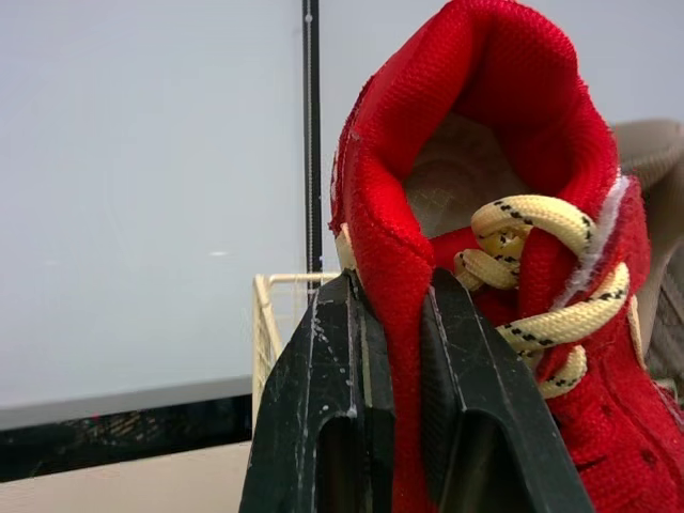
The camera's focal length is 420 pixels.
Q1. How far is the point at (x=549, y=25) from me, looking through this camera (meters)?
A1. The depth is 0.076 meters.

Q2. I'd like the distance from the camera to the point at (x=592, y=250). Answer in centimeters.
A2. I'd say 7.3 centimeters.

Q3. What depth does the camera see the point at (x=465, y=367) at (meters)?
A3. Depth: 0.062 meters.

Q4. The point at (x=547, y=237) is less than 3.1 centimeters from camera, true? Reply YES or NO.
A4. NO

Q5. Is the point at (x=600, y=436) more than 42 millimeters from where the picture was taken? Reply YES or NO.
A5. YES

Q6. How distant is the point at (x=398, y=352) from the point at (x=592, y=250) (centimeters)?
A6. Just about 3.9 centimeters.

